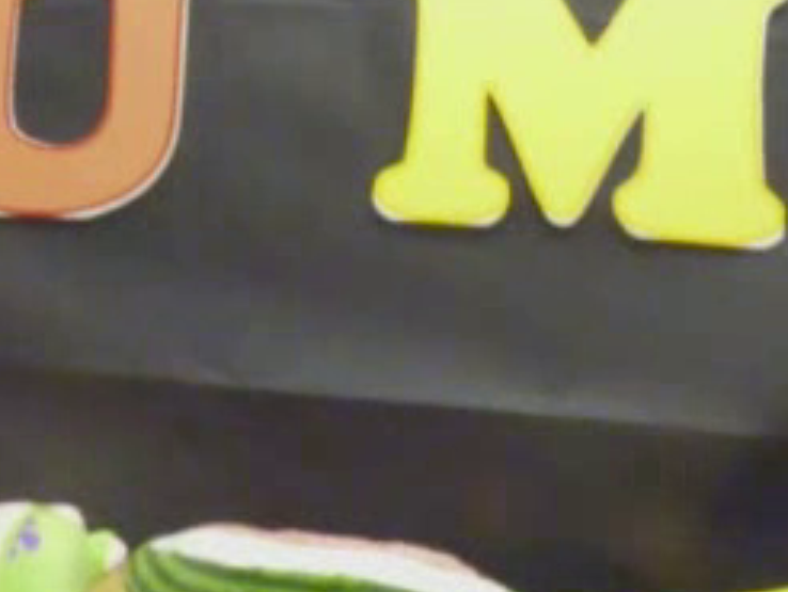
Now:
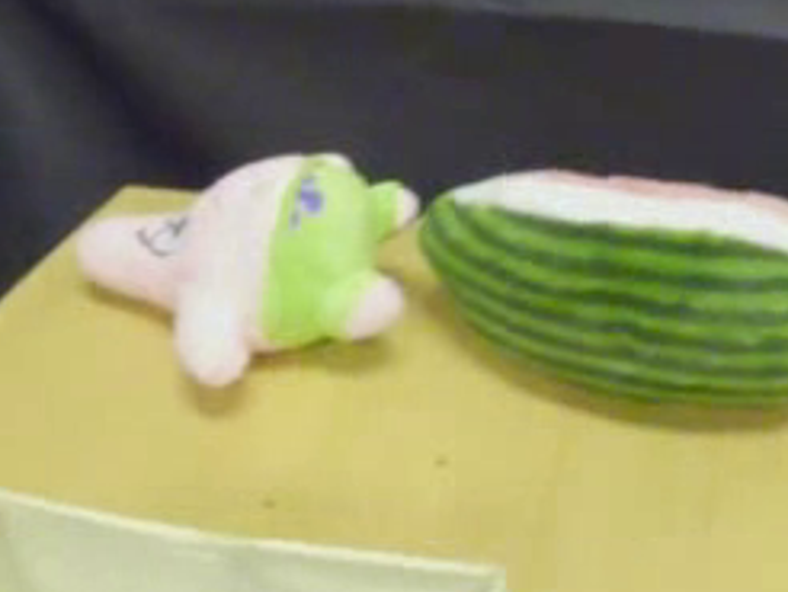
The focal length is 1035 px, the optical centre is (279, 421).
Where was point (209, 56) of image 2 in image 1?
out of view
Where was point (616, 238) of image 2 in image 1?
[264, 579]
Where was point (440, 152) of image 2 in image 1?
[150, 509]
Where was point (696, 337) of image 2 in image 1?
out of view
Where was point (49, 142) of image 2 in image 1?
out of view
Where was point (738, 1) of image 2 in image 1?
[426, 371]
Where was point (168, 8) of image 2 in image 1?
out of view
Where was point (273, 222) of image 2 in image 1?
out of view
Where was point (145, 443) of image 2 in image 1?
out of view
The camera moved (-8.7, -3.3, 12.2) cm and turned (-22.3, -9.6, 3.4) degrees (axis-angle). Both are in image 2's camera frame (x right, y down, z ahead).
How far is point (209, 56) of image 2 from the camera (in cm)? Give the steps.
Same point in image 1: out of view, so can't triangulate
Estimated depth: about 84.7 cm
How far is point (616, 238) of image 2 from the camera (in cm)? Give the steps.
Same point in image 1: (264, 579)
Lens distortion: too large to triangulate
Estimated depth: about 55.4 cm
